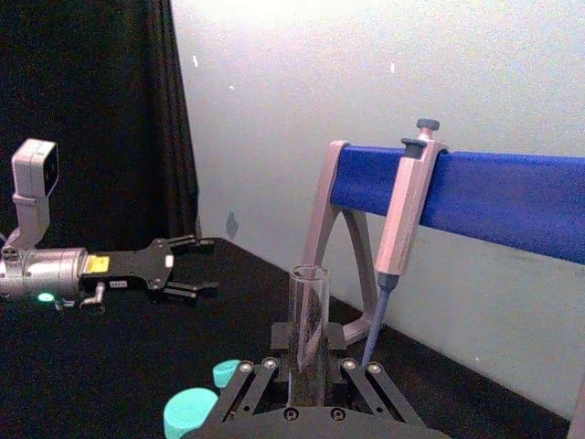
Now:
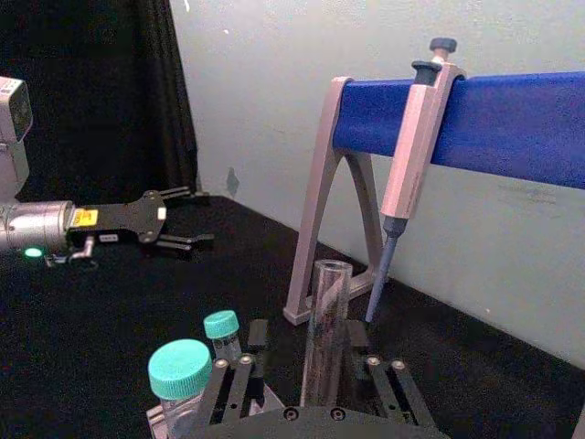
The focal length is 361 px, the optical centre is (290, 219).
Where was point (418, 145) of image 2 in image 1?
[408, 210]
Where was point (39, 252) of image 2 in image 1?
[51, 297]
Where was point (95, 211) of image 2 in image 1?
[106, 258]
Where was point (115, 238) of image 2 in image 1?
[124, 284]
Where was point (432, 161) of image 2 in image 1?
[421, 223]
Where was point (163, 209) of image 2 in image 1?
[170, 257]
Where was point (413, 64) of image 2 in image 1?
[402, 140]
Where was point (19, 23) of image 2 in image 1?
[40, 77]
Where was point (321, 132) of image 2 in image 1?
[320, 190]
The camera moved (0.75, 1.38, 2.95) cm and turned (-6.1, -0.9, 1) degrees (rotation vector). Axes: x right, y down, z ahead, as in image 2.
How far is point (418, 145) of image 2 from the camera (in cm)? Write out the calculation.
Match in image 1: (408, 210)
Lens distortion: small
Without the rotation = (408, 210) rotated by (6.1, 0.9, -1) degrees = (415, 169)
Shift in y = 169 - 145 = 24 px
Pixels from centre = 169 - 219 = -50 px
Depth = (focal length · move down - pixels from centre · move ahead) / shift = (361 · 1.38 - (-50) · 2.95) / 24 = (498.18 - (-147.5)) / 24 = 645.68 / 24 = 26.9 cm
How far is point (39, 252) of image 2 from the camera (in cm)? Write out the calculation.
Match in image 1: (51, 297)
Lens distortion: small
Without the rotation = (51, 297) rotated by (6.1, 0.9, -1) degrees = (64, 261)
Shift in x = 64 - 39 = 25 px
Pixels from centre = 64 - 290 = -226 px
Depth = (focal length · move right - pixels from centre · move ahead) / shift = (361 · 0.75 - (-226) · 2.95) / 25 = (270.75 - (-666.7)) / 25 = 937.45 / 25 = 37.5 cm
